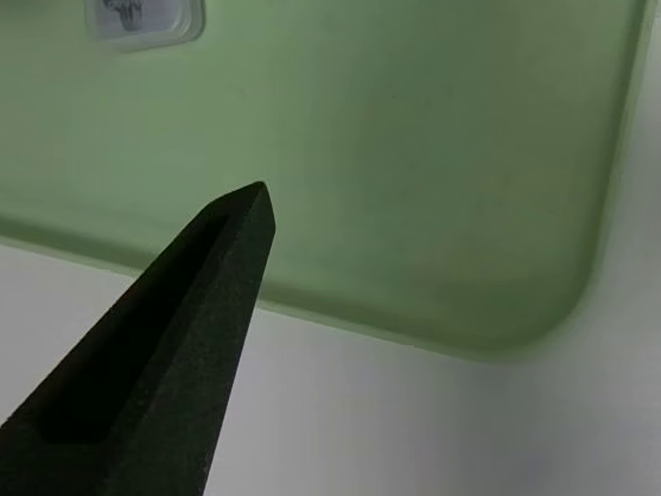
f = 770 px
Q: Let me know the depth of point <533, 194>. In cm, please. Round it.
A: About 23 cm.
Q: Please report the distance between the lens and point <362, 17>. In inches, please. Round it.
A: Depth: 10 in.
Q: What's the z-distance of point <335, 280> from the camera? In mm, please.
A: Estimated at 253 mm.
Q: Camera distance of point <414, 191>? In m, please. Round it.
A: About 0.24 m.
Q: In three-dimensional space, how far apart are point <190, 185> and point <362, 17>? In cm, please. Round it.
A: Roughly 8 cm in a straight line.
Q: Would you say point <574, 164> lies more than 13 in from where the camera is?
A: nope
